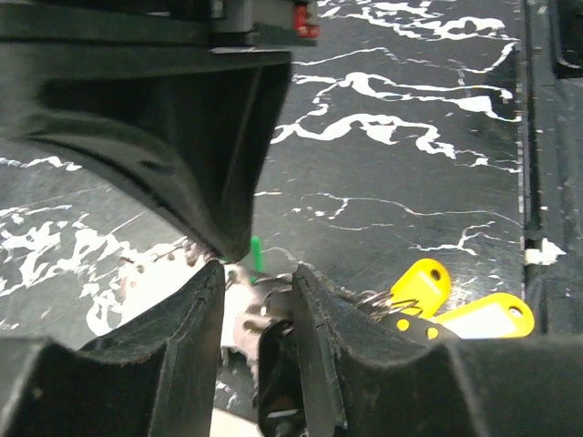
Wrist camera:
depth diff the spot at pixel (521, 185) - the spot at pixel (112, 130) = 156 millimeters
depth diff the spot at pixel (354, 72) - the spot at pixel (383, 275) = 79 millimeters
depth diff the spot at pixel (526, 142) - the spot at pixel (164, 207) = 116 millimeters
the spot at pixel (205, 279) depth (from camera) = 116 millimeters
estimated 3D distance, the spot at pixel (526, 142) to the spot at pixel (383, 275) = 119 millimeters
d(the spot at pixel (205, 279), the spot at pixel (112, 130)) = 61 millimeters
